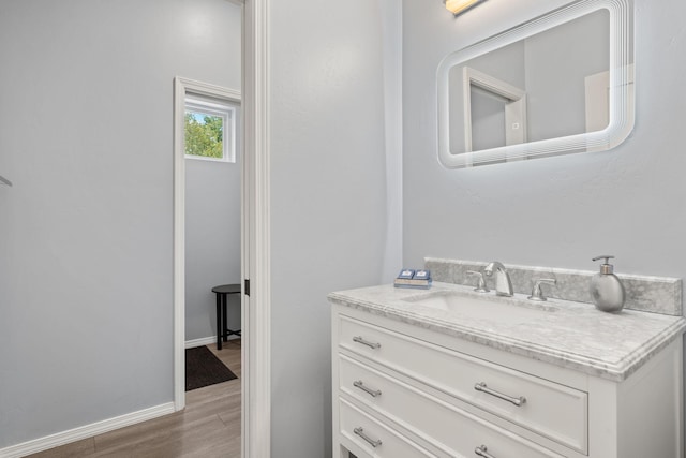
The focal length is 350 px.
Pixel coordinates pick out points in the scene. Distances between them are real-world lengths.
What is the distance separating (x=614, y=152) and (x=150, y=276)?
2420 millimetres

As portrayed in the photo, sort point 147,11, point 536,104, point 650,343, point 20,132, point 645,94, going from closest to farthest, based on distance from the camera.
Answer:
point 650,343, point 645,94, point 536,104, point 20,132, point 147,11

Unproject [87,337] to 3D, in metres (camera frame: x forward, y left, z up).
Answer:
(2.03, 1.47, -0.62)

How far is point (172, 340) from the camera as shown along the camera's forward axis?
2.30 metres

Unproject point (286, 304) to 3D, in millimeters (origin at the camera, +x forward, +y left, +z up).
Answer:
(1448, 230, -307)

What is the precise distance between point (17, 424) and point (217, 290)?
169cm

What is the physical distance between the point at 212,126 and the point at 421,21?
261cm

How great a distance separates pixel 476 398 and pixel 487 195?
2.87ft

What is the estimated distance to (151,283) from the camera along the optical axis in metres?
2.24

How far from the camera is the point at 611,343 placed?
0.76m

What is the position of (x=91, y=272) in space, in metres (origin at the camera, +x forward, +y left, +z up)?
(2.04, 1.45, -0.25)

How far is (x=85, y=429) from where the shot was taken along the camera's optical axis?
2.02 meters

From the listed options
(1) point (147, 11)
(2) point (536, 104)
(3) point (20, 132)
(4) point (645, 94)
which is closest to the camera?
(4) point (645, 94)

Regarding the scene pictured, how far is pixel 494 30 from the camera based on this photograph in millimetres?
1476

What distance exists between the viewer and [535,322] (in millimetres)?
935

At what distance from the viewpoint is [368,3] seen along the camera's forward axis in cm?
176

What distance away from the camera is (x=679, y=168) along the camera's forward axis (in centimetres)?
102

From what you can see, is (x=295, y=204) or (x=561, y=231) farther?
(x=295, y=204)

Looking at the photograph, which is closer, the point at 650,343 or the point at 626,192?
the point at 650,343

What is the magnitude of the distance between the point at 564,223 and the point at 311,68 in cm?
118

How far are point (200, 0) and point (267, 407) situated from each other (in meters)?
2.58

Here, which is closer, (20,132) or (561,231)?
(561,231)

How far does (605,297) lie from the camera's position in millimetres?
1030
